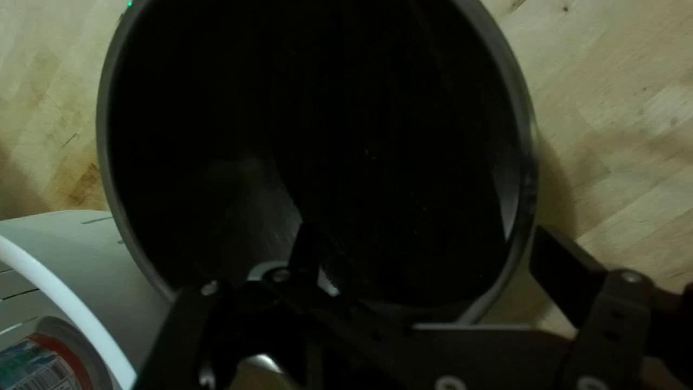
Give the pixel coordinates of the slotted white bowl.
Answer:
(64, 303)

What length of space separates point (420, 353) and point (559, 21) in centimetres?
23.9

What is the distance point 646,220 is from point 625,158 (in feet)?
0.141

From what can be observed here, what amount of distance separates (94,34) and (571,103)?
14.32 inches

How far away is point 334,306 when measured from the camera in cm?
9.4

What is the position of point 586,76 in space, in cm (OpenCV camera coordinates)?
(14.4, -7.4, 24.3)

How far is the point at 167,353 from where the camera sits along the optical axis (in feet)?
0.278

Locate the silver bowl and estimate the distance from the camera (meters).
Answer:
(103, 141), 0.207 meters

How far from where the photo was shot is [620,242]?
26.3cm

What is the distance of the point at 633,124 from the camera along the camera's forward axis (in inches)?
9.57

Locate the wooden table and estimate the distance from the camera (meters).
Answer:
[622, 136], 0.246 meters

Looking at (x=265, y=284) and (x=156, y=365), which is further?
(x=265, y=284)

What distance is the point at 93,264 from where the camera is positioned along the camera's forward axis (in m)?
0.220

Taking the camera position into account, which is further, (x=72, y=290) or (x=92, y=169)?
(x=92, y=169)

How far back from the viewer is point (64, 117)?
14.04 inches

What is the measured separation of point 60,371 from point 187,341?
21.9cm

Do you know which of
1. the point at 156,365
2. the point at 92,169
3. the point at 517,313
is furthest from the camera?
the point at 92,169

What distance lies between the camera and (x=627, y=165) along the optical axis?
9.84 inches

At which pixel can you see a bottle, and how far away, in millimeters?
(46,363), 239 millimeters

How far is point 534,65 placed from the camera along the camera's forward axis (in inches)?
9.78

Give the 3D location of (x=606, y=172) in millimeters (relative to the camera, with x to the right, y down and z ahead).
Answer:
(164, -16, 254)
